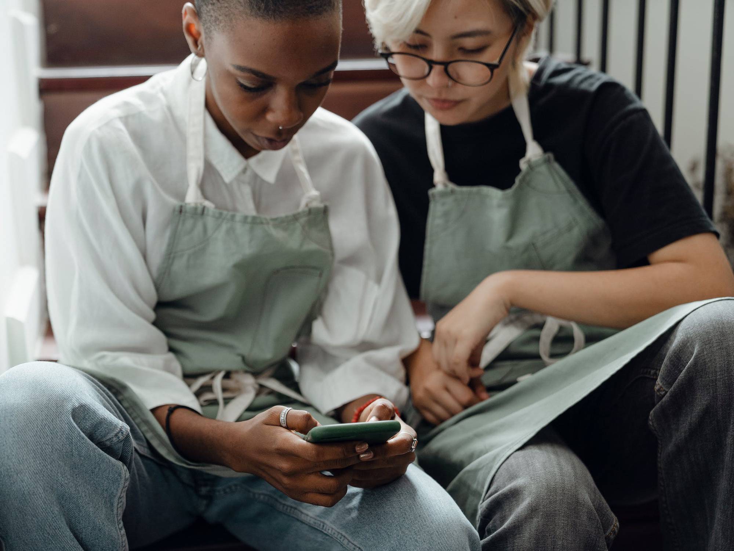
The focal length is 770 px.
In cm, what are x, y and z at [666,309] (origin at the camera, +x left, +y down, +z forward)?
(-43, 5, 112)

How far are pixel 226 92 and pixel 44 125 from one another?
0.91 meters

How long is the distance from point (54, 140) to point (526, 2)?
1.10m

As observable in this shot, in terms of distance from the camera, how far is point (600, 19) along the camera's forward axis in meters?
2.21

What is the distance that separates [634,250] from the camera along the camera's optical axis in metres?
1.15

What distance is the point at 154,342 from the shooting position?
41.2 inches

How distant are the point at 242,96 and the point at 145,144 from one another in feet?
0.55

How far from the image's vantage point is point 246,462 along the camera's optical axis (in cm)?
93

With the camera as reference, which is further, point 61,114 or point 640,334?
point 61,114

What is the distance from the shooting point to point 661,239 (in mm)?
1125

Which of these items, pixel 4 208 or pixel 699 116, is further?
pixel 699 116

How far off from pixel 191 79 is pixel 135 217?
8.4 inches

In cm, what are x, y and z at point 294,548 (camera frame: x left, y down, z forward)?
(9, 34, 98)

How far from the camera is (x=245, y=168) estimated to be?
111cm

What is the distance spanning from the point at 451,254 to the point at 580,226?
0.21 metres

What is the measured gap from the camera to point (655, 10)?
2.32 metres

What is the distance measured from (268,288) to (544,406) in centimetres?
43

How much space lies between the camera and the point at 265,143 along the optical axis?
3.36 ft

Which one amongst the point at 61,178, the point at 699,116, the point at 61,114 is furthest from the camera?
the point at 699,116

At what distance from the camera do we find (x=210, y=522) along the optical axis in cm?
108

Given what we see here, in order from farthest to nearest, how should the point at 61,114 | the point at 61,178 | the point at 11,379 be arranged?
the point at 61,114 → the point at 61,178 → the point at 11,379

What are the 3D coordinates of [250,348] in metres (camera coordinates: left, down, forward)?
(0.17, 0.11, 1.12)

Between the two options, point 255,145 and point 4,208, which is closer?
point 255,145
